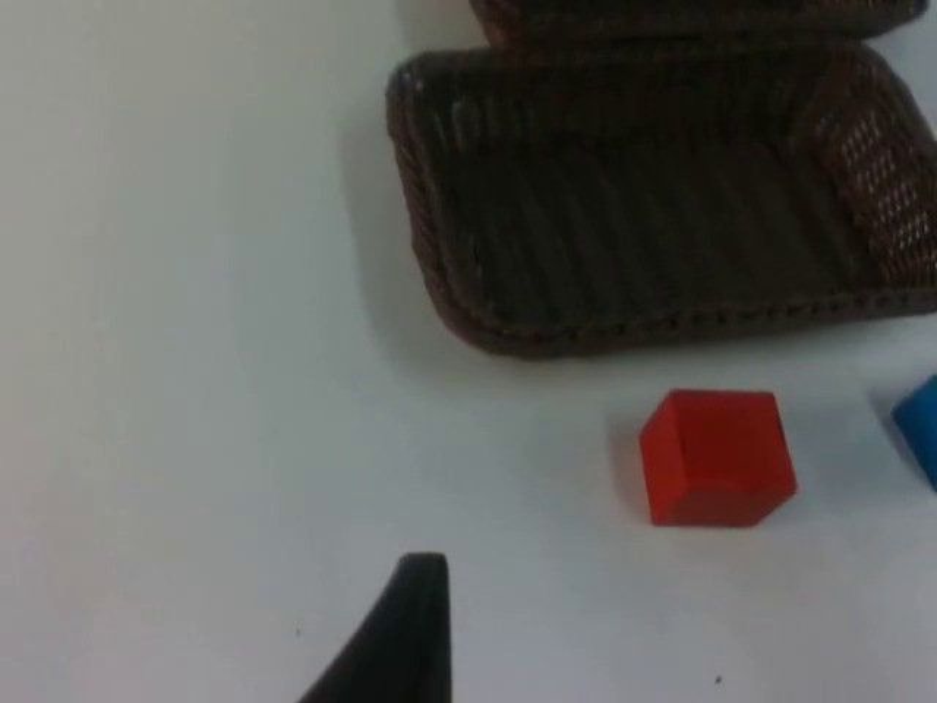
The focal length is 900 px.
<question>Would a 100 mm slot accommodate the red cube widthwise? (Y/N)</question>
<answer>Y.</answer>
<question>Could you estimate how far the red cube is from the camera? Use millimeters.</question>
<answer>392</answer>
